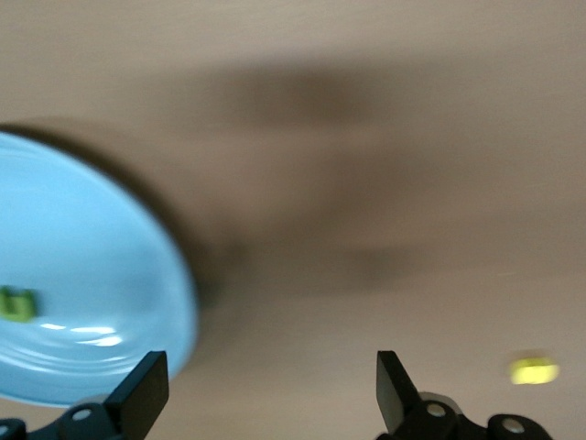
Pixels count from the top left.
**Question:** need to line the fingers up with the small green letter, which way, left or right?
(A) right
(B) left
**Answer:** (B) left

**Question:** How much up or down, in tool terms, separates the jaws' aim from the blue plate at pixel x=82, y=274?
(A) up by 1.0 inches
(B) down by 1.0 inches
**Answer:** (A) up by 1.0 inches

**Question:** Compute the lateral displacement of the blue plate from the center of the fingertips.
(A) left by 4.8 inches
(B) right by 4.8 inches
**Answer:** (A) left by 4.8 inches

**Question:** Going 5 inches along the direction the fingers point: short of the small green letter still?
(A) Yes
(B) No
**Answer:** (B) No

**Question:** What is the projected distance from the fingertips to the blue plate along the approach direction?
(A) 0.5 inches
(B) 1.1 inches
(C) 2.2 inches
(D) 4.8 inches
**Answer:** (C) 2.2 inches

